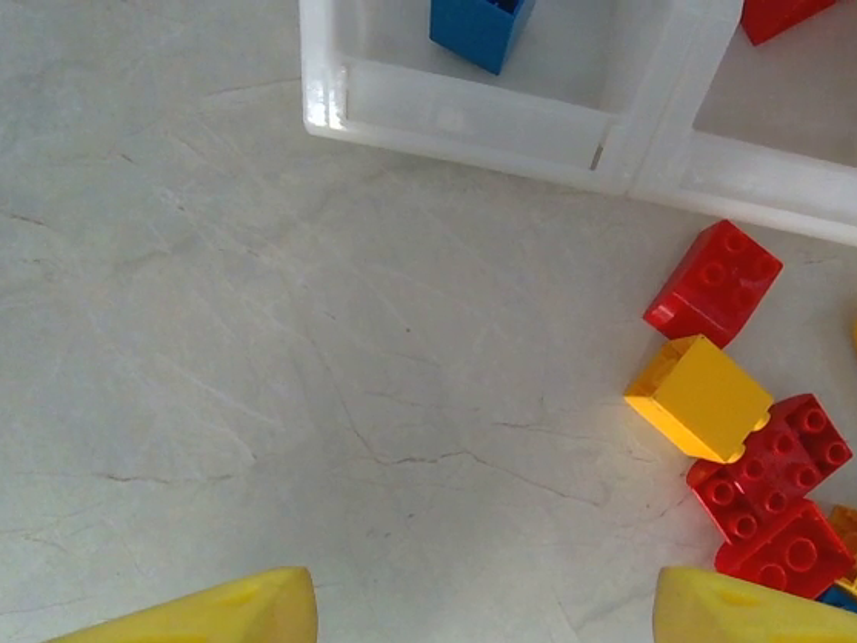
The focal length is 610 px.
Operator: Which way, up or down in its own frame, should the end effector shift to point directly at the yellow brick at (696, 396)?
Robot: Down.
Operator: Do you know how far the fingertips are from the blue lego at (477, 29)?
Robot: 207 mm.
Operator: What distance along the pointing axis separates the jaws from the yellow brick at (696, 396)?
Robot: 129 mm.
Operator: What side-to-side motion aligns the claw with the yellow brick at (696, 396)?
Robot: Right by 79 mm.
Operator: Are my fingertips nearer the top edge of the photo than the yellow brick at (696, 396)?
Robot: No.
